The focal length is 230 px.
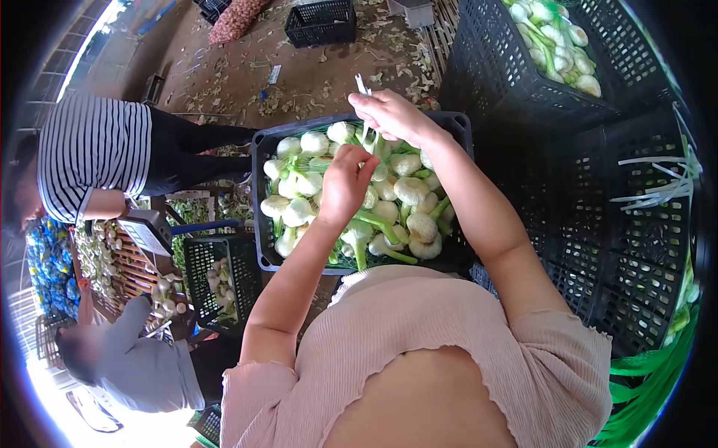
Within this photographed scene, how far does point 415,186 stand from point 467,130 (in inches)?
5.95

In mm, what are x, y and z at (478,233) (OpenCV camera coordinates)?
(160, 2, 272)

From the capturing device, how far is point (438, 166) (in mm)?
268

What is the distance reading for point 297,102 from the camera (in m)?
1.373

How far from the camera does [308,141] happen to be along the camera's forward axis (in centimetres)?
43.1

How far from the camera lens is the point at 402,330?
20.7cm

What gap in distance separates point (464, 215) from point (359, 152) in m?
0.167

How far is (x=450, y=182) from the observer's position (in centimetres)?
27.1

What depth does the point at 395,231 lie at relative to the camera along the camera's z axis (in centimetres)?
44.0

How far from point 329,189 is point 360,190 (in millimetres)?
41

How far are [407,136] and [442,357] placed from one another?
0.239 metres

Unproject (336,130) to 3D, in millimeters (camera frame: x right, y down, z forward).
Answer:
(-35, -189, 400)

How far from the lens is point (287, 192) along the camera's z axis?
0.435 metres

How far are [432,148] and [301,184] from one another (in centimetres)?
25.9

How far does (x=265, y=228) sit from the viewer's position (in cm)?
47.2

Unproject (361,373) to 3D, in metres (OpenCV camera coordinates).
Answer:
(0.005, 0.128, 0.182)

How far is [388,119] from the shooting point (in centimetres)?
24.7
